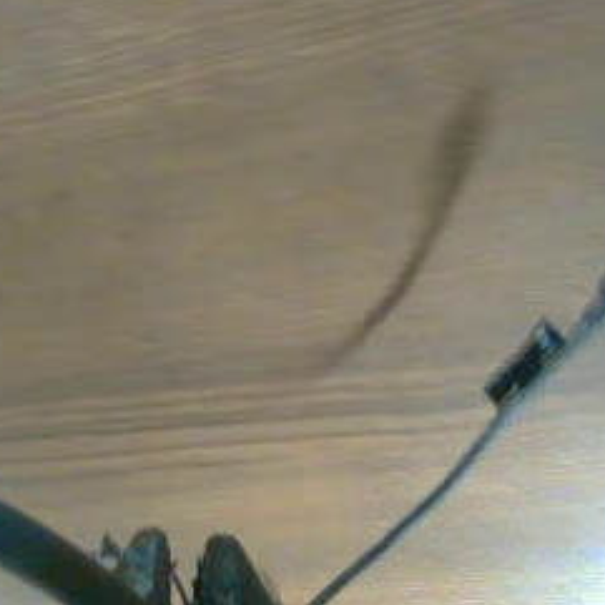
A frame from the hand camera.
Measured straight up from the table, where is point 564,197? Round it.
0 centimetres
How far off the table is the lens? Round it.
37 centimetres
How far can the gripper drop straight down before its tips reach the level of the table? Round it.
28 centimetres
